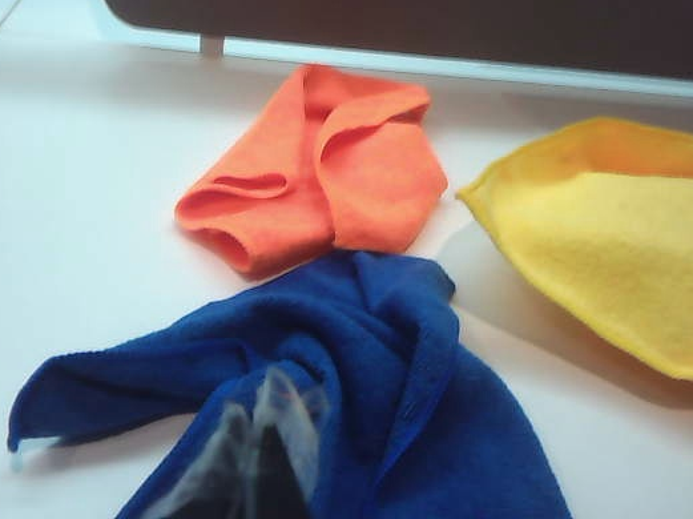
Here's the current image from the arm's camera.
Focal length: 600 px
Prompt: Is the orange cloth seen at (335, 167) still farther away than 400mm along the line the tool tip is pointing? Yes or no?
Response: No

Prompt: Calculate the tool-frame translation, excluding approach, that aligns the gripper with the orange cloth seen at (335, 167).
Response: Go 24mm to the right and 101mm down.

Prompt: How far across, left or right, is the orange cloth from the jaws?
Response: Should be 24mm to the right.

